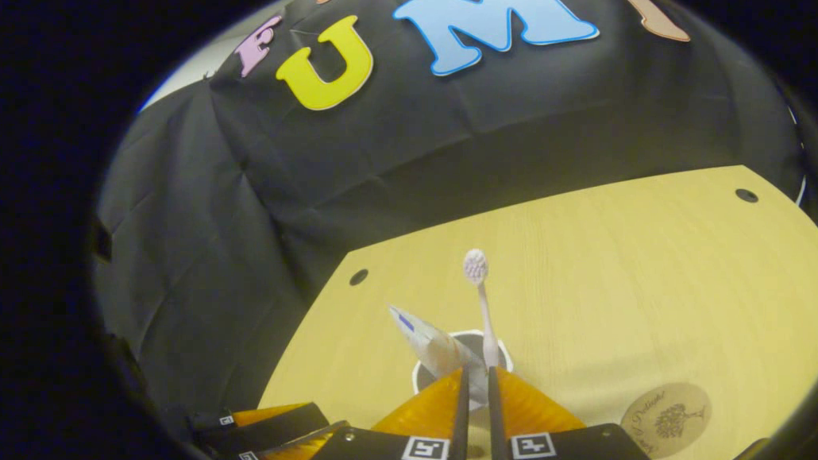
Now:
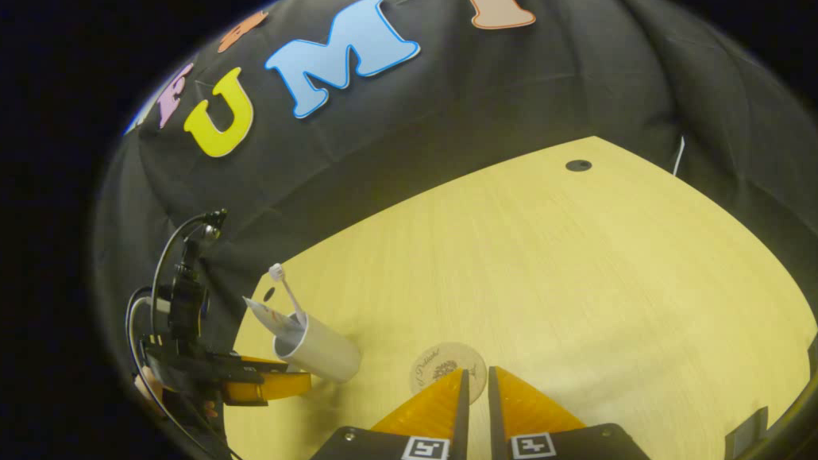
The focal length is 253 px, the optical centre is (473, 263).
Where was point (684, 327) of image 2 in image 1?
out of view
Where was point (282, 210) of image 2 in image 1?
[392, 182]
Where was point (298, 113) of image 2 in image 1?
[437, 69]
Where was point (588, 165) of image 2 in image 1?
[750, 196]
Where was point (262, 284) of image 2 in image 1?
[348, 262]
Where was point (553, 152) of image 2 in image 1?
[713, 174]
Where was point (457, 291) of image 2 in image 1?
[672, 320]
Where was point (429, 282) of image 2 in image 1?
[631, 303]
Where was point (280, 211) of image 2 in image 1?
[390, 182]
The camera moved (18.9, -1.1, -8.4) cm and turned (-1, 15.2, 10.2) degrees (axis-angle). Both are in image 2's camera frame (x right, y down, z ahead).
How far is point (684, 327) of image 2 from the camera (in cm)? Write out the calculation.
In image 1: out of view, so can't triangulate
Depth by eye ≈ 19.4 cm
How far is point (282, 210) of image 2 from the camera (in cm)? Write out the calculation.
In image 1: (392, 182)
Lens distortion: too large to triangulate
Depth by eye ≈ 60.2 cm
